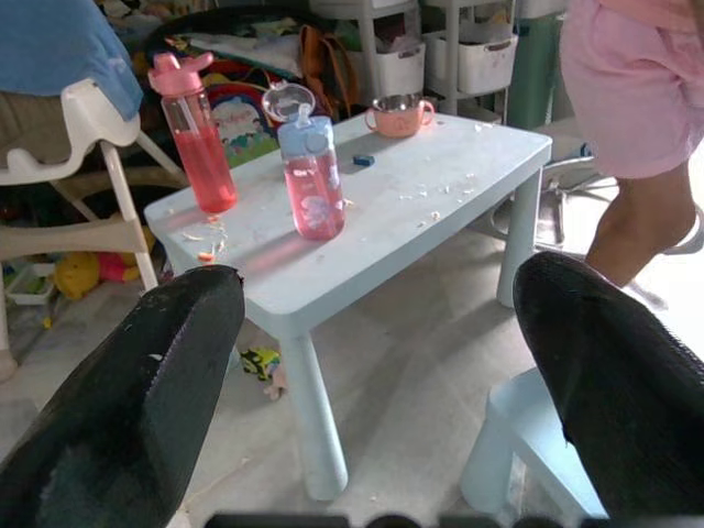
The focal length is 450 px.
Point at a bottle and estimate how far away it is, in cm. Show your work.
Position in the image: (174, 79)
Endpoints: (180, 62), (205, 211)
Size in the image = √((205 - 180)² + (211 - 62)²) = 151 px
Real size ≈ 25.2 cm
Distance = focal length · real size / size in the image = 450 · 25.2 / 151 = 75.1 cm
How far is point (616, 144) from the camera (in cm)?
55.6
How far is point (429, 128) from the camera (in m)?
1.04
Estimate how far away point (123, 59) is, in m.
1.14
